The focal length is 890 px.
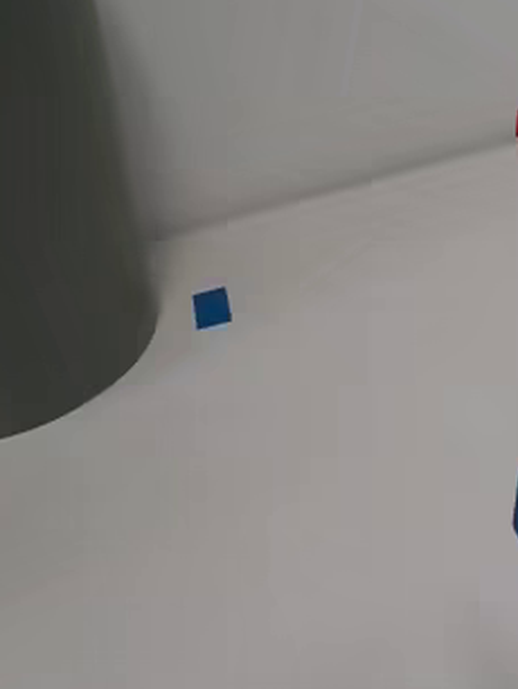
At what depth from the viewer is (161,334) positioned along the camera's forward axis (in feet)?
1.52

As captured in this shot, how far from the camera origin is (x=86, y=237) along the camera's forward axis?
15.54 inches

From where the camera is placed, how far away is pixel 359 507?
0.33 m

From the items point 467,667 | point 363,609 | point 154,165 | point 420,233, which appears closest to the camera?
point 467,667

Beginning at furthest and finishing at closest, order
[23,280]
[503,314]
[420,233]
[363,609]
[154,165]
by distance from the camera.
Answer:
1. [154,165]
2. [420,233]
3. [503,314]
4. [23,280]
5. [363,609]

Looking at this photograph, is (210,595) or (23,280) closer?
(210,595)

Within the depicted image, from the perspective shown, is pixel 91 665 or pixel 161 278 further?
pixel 161 278

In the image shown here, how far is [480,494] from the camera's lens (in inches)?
12.87

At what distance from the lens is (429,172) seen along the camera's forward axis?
560 millimetres

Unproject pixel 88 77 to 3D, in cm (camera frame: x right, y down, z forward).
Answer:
(-7.5, -11.8, 37.5)

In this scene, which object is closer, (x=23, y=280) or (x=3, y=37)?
(x=3, y=37)

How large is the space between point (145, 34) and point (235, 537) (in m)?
0.30

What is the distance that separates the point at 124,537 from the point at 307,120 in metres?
0.30

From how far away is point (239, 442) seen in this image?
37.7 centimetres

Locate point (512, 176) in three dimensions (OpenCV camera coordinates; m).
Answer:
(0.150, -0.101, 0.530)

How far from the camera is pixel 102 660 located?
0.978 feet

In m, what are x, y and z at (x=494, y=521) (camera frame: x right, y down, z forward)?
(0.079, 0.059, 0.315)

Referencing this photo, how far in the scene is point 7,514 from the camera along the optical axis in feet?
1.21

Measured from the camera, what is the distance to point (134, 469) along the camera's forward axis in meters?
0.38

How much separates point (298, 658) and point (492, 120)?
39.2cm

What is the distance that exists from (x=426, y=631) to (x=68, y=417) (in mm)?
201

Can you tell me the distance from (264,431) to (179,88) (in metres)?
0.24

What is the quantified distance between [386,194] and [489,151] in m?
0.08
